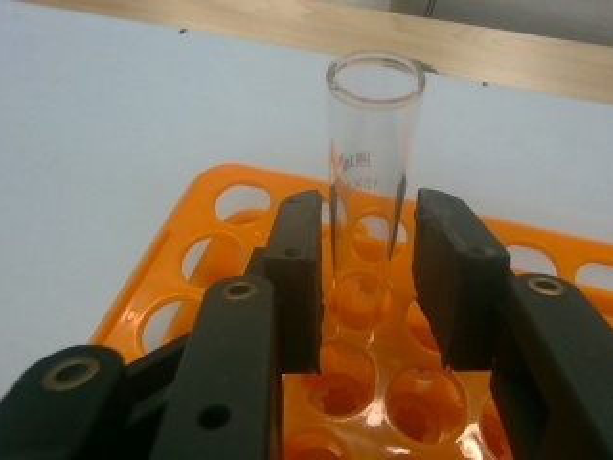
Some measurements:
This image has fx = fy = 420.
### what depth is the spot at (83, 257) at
The depth is 18.5 centimeters.

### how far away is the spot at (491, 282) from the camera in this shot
The camera is 7.4 centimeters from the spot at (491, 282).

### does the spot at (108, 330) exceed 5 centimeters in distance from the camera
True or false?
true

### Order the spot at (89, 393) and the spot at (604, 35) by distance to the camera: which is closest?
The nearer one is the spot at (89, 393).

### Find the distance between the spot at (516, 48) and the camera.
About 29.3 centimeters.

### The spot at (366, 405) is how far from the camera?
Around 9.8 centimeters.

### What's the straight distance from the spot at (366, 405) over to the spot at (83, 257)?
Around 14.3 centimeters, point to point.

